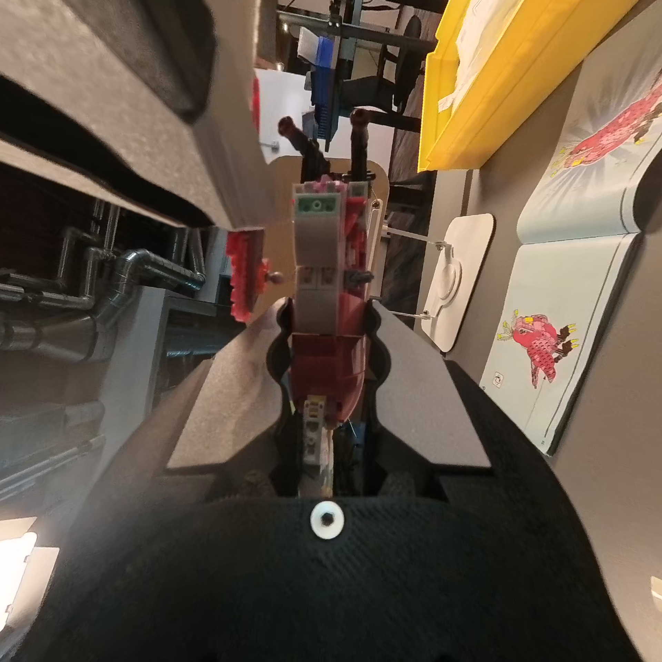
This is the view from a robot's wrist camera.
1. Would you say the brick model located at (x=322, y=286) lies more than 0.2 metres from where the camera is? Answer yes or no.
No
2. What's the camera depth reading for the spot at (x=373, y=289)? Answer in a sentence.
From the lens, the spot at (x=373, y=289) is about 4.335 metres away.
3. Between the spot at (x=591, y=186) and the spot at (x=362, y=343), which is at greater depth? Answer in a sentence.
Between the spot at (x=591, y=186) and the spot at (x=362, y=343), the more distant from the lens is the spot at (x=591, y=186).
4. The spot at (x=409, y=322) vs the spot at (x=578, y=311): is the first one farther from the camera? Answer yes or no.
Yes
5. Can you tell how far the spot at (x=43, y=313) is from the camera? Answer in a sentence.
The z-distance from the camera to the spot at (x=43, y=313) is 2.192 metres.
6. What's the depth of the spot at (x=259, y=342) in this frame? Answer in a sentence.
The range from the camera to the spot at (x=259, y=342) is 0.101 metres.
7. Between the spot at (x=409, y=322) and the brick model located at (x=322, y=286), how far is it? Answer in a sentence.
The real-world distance between the brick model located at (x=322, y=286) and the spot at (x=409, y=322) is approximately 2.787 metres.
